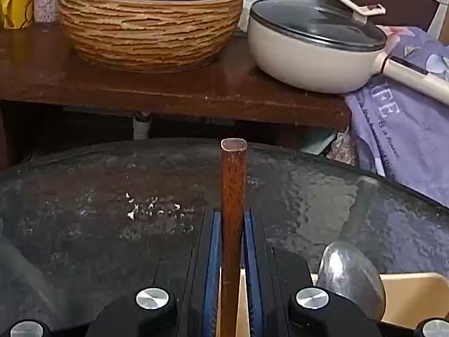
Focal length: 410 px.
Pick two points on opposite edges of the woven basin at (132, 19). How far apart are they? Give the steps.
Physical size ≈ 33.3 cm
Edge pixels: (59, 14), (236, 25)
Size in pixels = √((236 - 59)² + (25 - 14)²) = 177 px
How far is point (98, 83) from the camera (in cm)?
67.8
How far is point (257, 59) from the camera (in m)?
0.78
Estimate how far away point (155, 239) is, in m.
0.40
